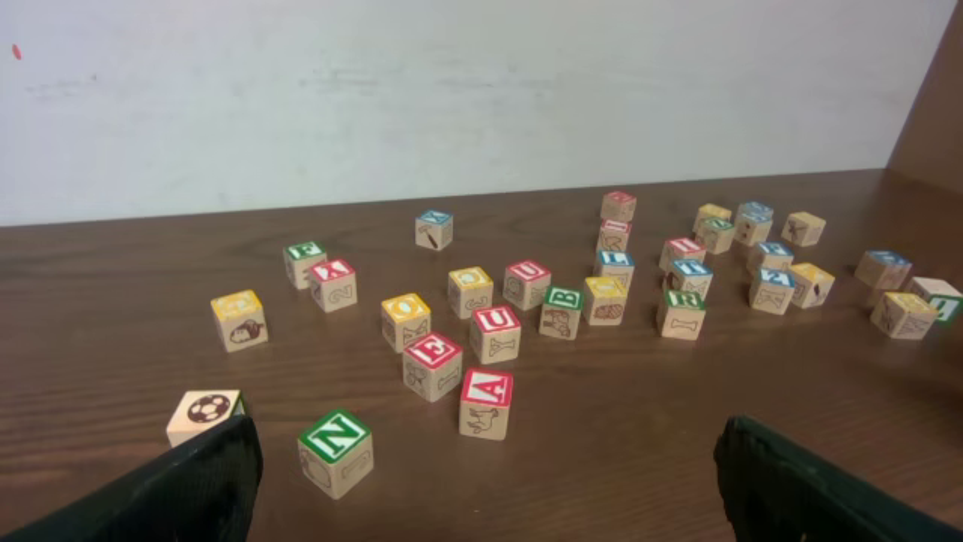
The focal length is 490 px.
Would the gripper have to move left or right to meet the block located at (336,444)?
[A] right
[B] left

B

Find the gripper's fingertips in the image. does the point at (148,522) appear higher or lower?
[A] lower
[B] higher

A

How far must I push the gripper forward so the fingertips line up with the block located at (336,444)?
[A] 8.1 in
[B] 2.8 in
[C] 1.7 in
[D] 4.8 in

D

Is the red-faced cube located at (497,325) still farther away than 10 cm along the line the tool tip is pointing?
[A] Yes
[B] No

A

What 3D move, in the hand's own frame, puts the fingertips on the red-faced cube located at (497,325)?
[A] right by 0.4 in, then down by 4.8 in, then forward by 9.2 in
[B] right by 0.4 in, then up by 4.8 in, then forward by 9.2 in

A

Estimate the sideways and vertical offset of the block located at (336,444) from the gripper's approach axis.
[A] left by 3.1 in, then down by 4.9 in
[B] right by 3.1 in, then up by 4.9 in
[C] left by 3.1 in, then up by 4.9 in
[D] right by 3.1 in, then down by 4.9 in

A

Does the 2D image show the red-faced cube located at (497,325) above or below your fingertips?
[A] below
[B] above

B

